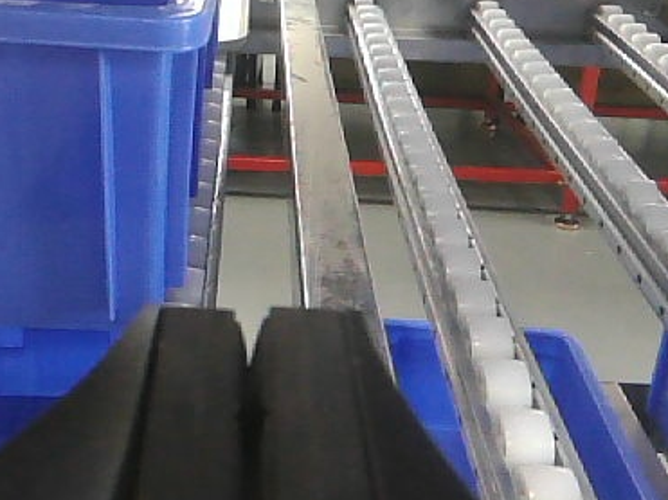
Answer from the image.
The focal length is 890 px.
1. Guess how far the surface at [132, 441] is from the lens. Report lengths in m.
0.086 metres
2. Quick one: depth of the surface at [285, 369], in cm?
10.2 centimetres
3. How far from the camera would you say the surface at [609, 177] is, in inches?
26.6 inches
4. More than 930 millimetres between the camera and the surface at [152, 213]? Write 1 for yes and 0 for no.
0
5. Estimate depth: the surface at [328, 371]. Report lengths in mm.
102 millimetres
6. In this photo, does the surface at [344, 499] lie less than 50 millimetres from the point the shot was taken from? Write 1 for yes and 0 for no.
0
